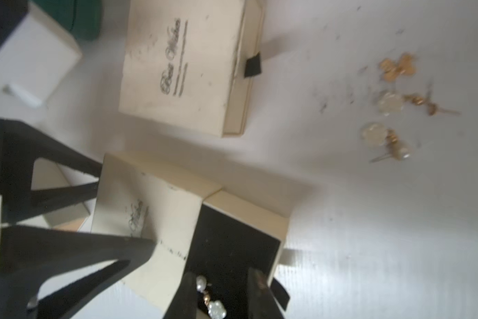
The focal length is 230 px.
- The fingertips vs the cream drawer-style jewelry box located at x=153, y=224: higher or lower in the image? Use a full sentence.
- The fingertips are lower in the image.
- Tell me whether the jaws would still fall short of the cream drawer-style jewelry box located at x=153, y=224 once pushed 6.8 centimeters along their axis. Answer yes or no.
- no
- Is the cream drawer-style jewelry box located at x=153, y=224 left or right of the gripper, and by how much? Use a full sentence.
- The off-center distance of the cream drawer-style jewelry box located at x=153, y=224 from the gripper centerline is 3.9 centimeters to the left.
